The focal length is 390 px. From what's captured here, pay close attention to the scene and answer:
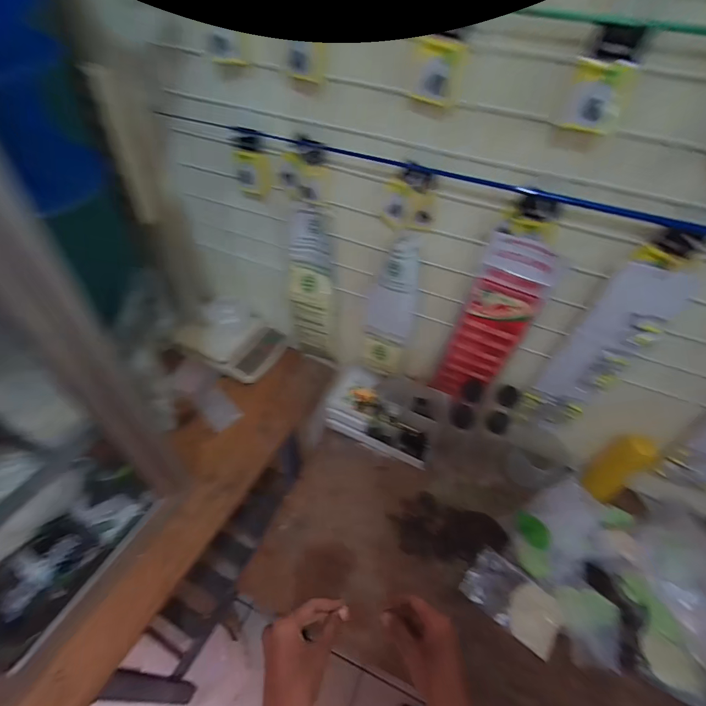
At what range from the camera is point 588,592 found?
694 millimetres

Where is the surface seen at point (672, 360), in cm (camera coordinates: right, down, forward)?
(50.3, 1.3, 61.3)

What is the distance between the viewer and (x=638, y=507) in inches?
30.50

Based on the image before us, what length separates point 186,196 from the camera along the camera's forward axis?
758 mm

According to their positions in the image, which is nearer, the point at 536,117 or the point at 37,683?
the point at 536,117

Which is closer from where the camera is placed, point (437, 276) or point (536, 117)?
point (536, 117)

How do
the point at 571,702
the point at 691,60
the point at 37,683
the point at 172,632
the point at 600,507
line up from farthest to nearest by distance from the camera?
the point at 172,632 > the point at 600,507 > the point at 571,702 > the point at 37,683 > the point at 691,60

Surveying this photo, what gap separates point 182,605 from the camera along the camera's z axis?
984 millimetres

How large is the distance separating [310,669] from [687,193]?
67.9 cm

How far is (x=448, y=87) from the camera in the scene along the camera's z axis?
0.469 meters

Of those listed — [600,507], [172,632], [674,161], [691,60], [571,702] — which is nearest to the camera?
[691,60]

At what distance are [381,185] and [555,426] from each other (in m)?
0.575

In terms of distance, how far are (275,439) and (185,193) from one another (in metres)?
0.514

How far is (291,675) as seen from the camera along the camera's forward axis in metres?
0.396

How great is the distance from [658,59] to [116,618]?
0.958 m

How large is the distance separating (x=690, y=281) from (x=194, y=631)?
1.220 m

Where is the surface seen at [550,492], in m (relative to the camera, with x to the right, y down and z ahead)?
(0.398, 0.281, 0.786)

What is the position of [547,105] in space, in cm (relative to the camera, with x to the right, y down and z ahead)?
(22.4, -28.4, 44.7)

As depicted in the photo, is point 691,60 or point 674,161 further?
point 674,161

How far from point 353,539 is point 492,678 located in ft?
0.957

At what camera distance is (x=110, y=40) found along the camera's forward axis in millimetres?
606

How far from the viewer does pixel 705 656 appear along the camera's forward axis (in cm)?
62.0

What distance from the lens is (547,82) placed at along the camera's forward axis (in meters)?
0.432
